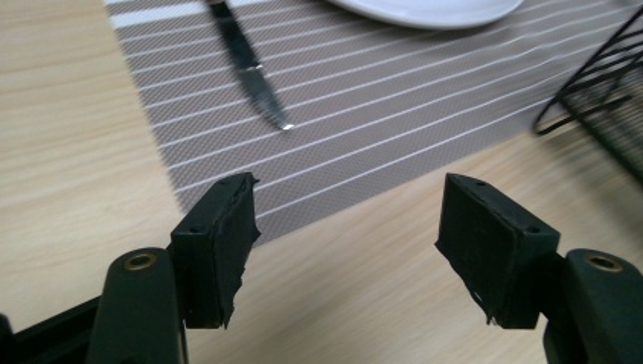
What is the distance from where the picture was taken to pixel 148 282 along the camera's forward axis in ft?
0.200

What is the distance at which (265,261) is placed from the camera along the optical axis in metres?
0.136

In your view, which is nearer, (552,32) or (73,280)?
(73,280)

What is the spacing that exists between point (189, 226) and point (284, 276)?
0.071 m

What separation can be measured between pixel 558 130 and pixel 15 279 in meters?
0.273

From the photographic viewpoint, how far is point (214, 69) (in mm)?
182

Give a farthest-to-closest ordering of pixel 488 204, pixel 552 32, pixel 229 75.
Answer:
1. pixel 552 32
2. pixel 229 75
3. pixel 488 204

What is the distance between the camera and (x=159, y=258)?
0.067 metres

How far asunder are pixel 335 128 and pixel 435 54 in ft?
0.310

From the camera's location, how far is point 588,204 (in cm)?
17.3

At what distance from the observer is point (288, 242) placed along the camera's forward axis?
14.1 cm

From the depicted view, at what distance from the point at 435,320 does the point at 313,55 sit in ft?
0.508

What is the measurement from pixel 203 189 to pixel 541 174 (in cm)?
17.5

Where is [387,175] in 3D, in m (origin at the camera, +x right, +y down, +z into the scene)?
(0.033, -0.003, 0.163)

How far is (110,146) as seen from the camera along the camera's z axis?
0.496 ft

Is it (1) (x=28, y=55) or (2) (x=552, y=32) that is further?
(2) (x=552, y=32)

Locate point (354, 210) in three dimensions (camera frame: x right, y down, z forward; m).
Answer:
(0.015, 0.013, 0.152)

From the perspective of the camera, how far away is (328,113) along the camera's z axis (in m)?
0.177

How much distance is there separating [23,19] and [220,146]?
0.455ft

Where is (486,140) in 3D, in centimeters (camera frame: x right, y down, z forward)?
(9.2, -2.3, 18.3)

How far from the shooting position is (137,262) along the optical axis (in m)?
0.067

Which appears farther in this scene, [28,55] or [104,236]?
[28,55]

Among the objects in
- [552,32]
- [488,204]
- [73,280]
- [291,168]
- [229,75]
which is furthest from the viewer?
[552,32]
